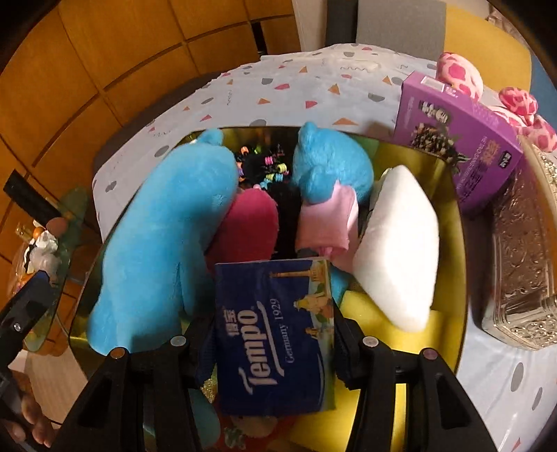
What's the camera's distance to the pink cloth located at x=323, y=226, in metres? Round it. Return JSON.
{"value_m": 0.11}
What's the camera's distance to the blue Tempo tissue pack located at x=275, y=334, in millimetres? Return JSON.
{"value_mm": 88}
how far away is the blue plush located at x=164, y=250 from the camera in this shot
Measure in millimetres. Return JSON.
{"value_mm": 100}
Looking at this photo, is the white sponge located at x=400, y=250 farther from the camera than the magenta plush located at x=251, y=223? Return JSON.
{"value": false}
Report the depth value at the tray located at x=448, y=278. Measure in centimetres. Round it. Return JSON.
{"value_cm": 10}
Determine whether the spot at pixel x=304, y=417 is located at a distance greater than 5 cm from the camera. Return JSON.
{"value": true}
